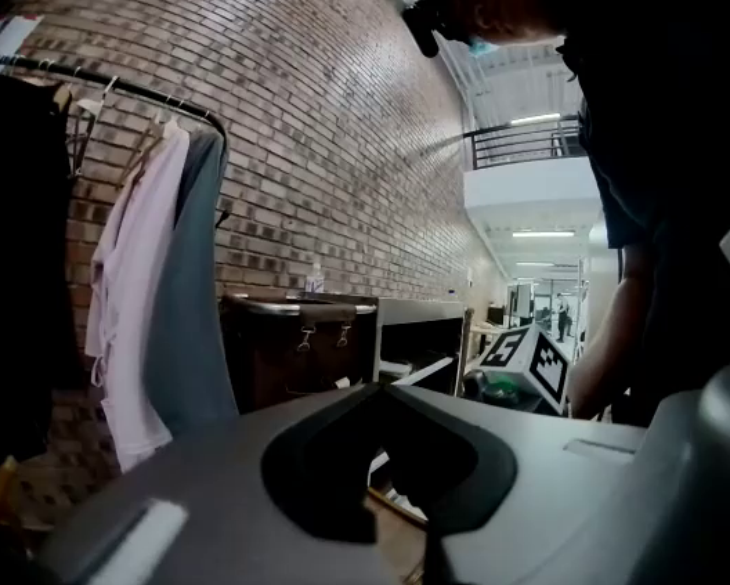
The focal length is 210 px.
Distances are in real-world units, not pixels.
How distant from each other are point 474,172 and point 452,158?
54.4 cm

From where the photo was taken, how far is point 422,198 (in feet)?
5.804

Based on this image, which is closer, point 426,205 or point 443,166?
point 426,205

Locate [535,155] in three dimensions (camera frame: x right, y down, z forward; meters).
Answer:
(2.635, -2.142, 2.282)

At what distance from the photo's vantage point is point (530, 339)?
0.157 m

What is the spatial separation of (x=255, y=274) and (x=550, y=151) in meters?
4.111

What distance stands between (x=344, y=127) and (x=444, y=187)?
1606 mm

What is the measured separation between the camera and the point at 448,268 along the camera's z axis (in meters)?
2.397

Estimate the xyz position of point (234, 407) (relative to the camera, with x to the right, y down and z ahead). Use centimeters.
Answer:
(-22.5, 19.7, 30.5)

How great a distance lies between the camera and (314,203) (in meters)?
0.933

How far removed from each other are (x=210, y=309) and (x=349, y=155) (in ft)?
3.715

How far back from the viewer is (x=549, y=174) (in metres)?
1.987

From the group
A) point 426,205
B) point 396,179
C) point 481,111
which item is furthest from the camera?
point 481,111

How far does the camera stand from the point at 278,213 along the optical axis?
31.75 inches

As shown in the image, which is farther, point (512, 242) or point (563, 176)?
point (512, 242)

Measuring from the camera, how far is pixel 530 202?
224.7cm

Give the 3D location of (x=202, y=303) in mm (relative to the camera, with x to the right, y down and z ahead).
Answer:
(-244, 18, 273)

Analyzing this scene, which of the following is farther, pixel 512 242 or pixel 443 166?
pixel 512 242

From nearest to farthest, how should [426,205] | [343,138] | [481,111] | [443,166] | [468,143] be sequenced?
[343,138] → [426,205] → [443,166] → [468,143] → [481,111]

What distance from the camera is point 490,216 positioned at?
2983mm

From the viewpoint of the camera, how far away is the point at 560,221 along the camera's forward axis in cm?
258.5

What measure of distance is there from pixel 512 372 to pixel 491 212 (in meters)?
3.500

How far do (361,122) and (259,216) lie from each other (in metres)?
0.951
